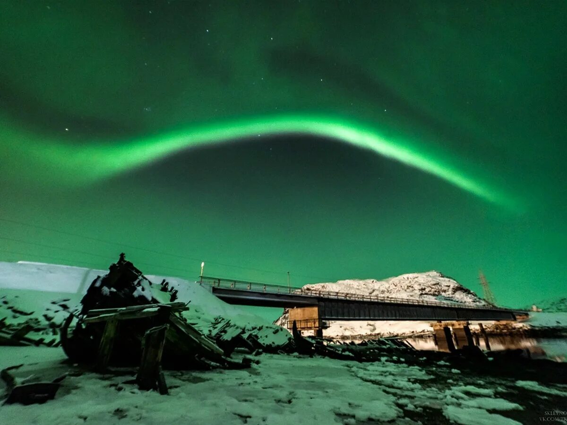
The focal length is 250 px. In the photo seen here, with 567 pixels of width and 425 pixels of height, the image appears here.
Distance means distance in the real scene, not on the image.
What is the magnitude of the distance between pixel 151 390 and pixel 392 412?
4.49 meters

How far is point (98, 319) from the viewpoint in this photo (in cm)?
631

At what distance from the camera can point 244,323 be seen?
64.6 ft

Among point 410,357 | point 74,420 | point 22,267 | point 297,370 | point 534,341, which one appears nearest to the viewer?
point 74,420

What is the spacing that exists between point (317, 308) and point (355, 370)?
25.1 metres

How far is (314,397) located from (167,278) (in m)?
26.2

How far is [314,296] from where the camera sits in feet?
112

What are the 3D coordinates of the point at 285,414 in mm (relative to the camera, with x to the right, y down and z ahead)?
(34, 3232, 3947)

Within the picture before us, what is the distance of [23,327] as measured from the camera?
36.8ft

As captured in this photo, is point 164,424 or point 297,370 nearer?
point 164,424

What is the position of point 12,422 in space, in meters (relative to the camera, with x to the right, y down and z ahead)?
(-3.30, 2.55, 3.01)

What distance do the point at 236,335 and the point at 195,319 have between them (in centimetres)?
540

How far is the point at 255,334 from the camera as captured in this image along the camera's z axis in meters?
16.2

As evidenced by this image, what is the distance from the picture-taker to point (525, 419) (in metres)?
4.24

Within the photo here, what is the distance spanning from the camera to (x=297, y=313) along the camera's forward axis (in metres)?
35.6

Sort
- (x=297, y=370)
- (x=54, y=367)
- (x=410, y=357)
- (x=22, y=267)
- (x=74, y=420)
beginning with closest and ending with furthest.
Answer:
(x=74, y=420) < (x=54, y=367) < (x=297, y=370) < (x=410, y=357) < (x=22, y=267)

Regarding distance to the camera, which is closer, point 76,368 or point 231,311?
point 76,368

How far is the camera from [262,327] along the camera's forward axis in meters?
17.8

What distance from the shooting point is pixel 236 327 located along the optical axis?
583 inches

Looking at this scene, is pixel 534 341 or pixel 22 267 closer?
pixel 22 267

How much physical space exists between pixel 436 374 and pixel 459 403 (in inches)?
208

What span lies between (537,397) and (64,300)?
23.0m

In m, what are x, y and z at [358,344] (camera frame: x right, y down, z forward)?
(8.49, 14.97, 28.03)
